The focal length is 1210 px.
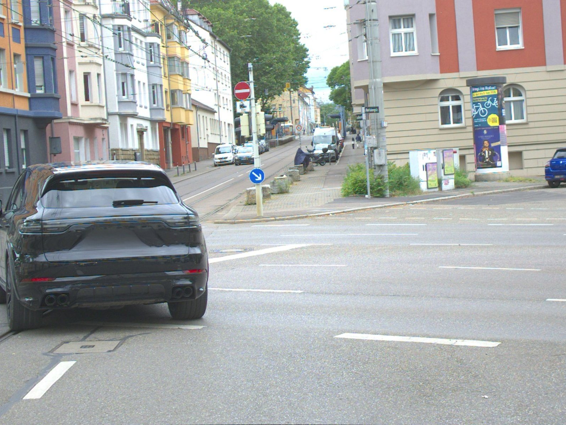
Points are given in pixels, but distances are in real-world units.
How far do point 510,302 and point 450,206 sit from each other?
67.5ft

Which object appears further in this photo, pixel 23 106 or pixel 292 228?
pixel 23 106

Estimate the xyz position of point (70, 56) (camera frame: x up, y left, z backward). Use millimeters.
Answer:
(8443, 11617, -66127)

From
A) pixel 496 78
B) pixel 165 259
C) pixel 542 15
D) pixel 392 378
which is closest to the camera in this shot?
pixel 392 378

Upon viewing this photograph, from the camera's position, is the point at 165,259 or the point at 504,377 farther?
the point at 165,259

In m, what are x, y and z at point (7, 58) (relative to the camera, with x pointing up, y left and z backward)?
(6.72, 12.13, -53.23)

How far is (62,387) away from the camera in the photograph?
8.86m

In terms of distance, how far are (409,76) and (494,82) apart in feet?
17.0

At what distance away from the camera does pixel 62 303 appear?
11.2 meters

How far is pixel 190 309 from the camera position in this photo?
1229cm

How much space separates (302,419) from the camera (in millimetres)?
7835

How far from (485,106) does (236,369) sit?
4149cm

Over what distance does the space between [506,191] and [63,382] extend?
1289 inches

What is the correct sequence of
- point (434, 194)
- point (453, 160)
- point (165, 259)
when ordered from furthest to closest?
point (453, 160)
point (434, 194)
point (165, 259)

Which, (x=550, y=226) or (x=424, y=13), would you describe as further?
(x=424, y=13)

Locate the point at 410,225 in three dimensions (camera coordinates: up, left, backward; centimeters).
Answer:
(-29, -284, -2707)

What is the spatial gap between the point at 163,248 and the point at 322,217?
64.0 ft

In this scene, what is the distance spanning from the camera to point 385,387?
28.9ft

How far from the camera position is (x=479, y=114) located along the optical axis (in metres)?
53.7

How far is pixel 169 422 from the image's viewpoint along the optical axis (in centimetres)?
772

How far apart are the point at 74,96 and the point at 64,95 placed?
21.4 ft

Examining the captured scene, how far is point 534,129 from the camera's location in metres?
53.5

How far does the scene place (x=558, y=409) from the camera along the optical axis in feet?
26.2
